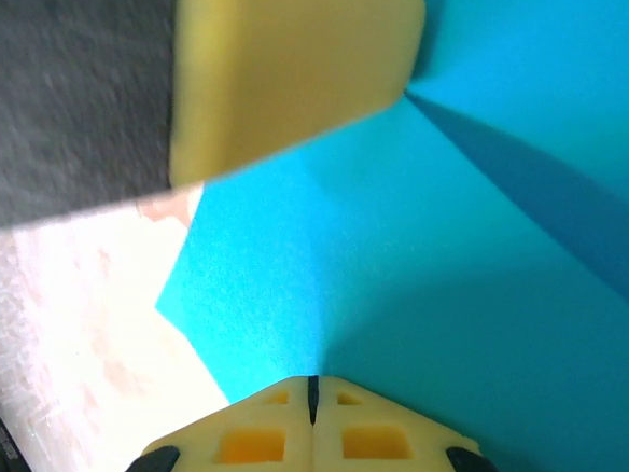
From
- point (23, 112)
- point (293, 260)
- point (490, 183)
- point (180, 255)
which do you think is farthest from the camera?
point (180, 255)

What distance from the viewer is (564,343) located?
0.060m

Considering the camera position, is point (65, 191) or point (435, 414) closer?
point (65, 191)

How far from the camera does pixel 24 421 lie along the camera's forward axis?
314 millimetres

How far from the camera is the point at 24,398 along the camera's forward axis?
29.8cm

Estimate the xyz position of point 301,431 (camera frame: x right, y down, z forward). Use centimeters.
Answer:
(-0.2, 3.1, 6.7)

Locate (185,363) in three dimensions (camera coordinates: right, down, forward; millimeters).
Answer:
(-41, 41, 134)

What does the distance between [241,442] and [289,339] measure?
0.031m

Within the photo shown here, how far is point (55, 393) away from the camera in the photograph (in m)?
0.241

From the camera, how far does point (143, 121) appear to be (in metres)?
0.041

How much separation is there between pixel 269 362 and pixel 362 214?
1.92 inches

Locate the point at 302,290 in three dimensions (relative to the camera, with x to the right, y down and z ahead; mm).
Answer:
(-3, 12, 93)

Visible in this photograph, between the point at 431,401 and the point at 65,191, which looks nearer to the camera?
the point at 65,191

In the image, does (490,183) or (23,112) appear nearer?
(23,112)

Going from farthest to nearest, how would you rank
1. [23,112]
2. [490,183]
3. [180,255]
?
1. [180,255]
2. [490,183]
3. [23,112]

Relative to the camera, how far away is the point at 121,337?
0.536 feet

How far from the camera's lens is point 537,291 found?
0.061 meters

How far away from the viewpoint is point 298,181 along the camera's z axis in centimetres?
8.7

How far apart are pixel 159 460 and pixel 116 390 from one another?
0.137 m

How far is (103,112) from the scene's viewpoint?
4.0 centimetres

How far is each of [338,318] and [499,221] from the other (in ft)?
0.127

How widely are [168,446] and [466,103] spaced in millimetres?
68

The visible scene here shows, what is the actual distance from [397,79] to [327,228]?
3.3 cm
